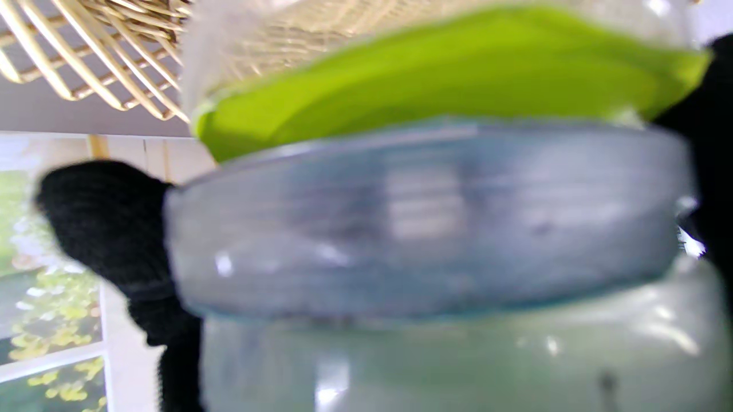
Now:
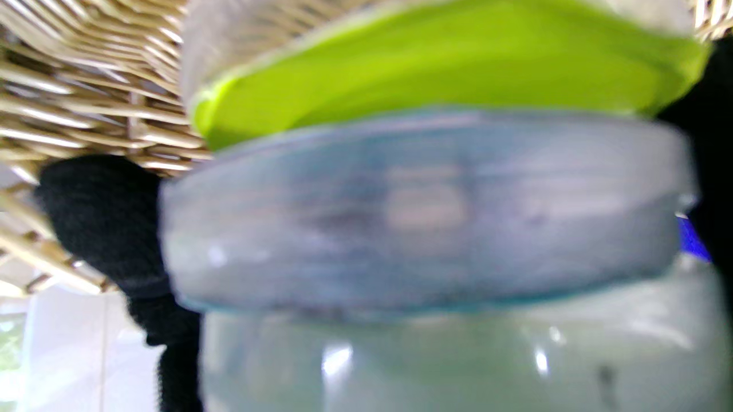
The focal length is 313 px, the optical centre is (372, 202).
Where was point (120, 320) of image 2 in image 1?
hidden
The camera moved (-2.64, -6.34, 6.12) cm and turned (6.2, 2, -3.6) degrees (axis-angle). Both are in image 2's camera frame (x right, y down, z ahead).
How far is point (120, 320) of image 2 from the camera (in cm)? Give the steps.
In image 1: hidden, so can't triangulate
Depth ≈ 28.4 cm
